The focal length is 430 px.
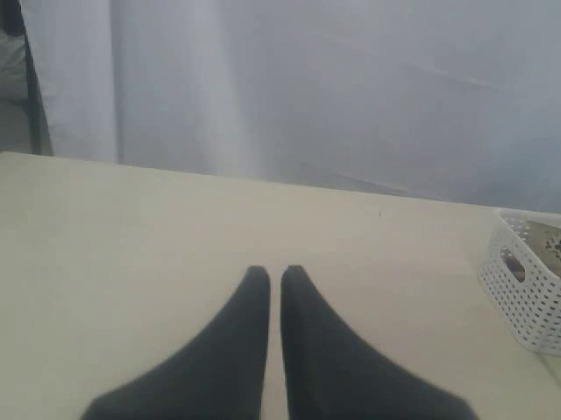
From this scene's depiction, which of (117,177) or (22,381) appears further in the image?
(117,177)

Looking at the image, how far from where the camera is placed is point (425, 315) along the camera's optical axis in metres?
0.48

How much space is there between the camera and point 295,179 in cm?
79.9

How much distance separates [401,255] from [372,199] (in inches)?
6.49

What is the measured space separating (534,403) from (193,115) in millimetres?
599

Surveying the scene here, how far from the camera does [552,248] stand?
467 mm

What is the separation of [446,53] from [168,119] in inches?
18.09

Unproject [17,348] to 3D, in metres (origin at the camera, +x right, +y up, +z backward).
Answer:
(-0.220, -0.133, -0.366)

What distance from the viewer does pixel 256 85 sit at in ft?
2.31

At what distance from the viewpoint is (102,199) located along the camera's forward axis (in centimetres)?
60.8

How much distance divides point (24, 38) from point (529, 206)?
36.10 inches

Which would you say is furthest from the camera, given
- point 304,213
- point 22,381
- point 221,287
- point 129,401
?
point 304,213

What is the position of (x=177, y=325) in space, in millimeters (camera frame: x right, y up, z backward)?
(-97, -129, -413)

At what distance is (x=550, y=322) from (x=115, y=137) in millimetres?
681

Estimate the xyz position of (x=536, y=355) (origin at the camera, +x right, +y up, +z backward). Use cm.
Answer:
(26.2, -16.8, -44.2)

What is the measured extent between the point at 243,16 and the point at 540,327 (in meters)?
0.55

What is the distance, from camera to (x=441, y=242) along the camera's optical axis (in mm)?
628

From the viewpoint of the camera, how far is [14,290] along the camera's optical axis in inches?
16.77

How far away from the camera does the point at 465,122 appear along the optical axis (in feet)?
2.38

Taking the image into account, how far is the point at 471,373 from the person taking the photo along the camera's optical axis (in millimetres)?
409

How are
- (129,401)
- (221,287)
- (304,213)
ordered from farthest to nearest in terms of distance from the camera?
(304,213), (221,287), (129,401)

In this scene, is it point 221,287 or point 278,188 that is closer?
point 221,287
